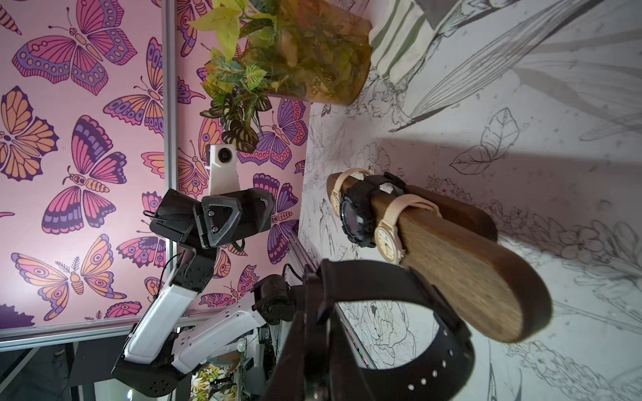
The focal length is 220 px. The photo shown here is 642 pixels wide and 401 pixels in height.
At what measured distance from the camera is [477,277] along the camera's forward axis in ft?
0.425

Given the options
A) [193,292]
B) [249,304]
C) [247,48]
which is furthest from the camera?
[249,304]

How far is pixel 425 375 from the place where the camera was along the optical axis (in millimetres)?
102

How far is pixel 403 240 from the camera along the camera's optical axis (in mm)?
188

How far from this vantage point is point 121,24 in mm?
565

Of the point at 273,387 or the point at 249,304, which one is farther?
the point at 249,304

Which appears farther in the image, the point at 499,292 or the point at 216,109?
the point at 216,109

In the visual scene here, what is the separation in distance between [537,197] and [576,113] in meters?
0.058

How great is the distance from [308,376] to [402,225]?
0.140 m

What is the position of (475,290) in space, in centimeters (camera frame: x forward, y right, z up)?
(13.2, 9.4, -5.1)

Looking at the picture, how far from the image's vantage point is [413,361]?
0.358 feet

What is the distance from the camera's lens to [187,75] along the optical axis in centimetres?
63.1

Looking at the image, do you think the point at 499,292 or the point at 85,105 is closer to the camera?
the point at 499,292

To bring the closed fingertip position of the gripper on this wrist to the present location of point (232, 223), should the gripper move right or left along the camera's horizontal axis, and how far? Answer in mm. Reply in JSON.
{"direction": "left", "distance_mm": 105}

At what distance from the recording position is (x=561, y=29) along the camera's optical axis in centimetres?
16.3

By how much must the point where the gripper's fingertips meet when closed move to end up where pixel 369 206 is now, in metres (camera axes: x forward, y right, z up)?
(0.128, 0.053, 0.042)

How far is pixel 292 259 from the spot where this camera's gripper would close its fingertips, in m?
0.731

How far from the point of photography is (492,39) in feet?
0.678

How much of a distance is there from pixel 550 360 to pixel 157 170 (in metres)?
0.829

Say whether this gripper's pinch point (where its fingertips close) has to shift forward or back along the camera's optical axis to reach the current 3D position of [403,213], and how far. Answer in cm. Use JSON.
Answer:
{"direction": "forward", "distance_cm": 9.1}

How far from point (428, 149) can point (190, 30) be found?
0.687 metres

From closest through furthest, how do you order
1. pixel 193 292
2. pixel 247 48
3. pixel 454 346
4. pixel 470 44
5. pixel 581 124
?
pixel 454 346 < pixel 581 124 < pixel 470 44 < pixel 247 48 < pixel 193 292

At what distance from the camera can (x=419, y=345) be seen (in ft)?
0.898

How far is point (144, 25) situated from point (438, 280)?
32.21 inches

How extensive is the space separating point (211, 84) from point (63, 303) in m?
0.793

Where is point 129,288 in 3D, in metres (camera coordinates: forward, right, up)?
(0.717, -0.591, -0.274)

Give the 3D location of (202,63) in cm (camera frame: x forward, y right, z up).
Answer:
(63.7, -31.9, 34.9)
